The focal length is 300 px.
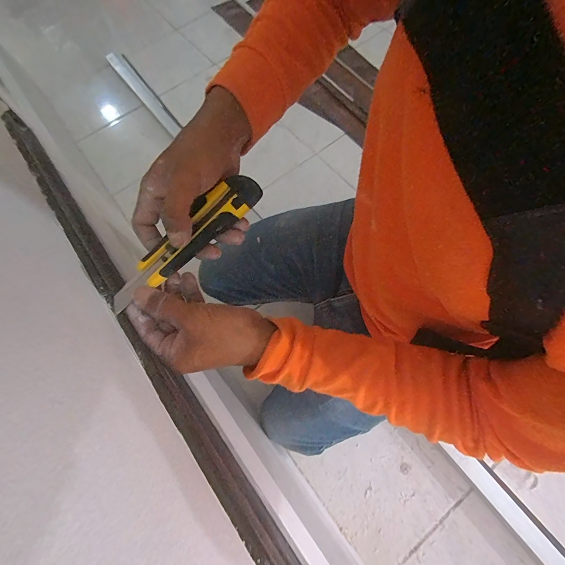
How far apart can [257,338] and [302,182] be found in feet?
2.601

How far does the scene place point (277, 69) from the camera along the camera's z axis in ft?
1.014

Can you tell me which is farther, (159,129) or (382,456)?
(159,129)

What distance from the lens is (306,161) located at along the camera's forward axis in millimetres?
967

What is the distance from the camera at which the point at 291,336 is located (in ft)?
0.901

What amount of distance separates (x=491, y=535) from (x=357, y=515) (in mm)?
258

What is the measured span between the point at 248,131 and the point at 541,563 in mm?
924

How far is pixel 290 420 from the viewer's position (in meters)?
0.559

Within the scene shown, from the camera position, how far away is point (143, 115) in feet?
3.645

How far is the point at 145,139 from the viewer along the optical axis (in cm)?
110.5

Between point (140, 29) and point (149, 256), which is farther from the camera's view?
point (140, 29)

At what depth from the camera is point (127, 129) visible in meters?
1.084

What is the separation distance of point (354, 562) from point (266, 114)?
30.95 inches

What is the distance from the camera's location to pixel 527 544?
1.958 feet

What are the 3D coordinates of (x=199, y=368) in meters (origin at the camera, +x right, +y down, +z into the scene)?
(-0.077, 0.079, 0.279)

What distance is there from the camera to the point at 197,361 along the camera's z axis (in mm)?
271

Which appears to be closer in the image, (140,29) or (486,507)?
(486,507)

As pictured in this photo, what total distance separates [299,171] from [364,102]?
14.43 inches

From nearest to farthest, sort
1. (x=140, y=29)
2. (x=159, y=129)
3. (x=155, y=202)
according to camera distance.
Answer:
(x=155, y=202) < (x=159, y=129) < (x=140, y=29)

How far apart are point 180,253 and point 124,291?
71 mm

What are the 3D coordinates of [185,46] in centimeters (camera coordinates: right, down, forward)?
(-41.8, -102.1, 130.7)

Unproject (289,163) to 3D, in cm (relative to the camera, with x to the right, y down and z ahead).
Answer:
(2.3, -37.7, 95.5)

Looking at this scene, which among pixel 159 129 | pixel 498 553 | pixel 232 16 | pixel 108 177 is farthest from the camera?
pixel 232 16
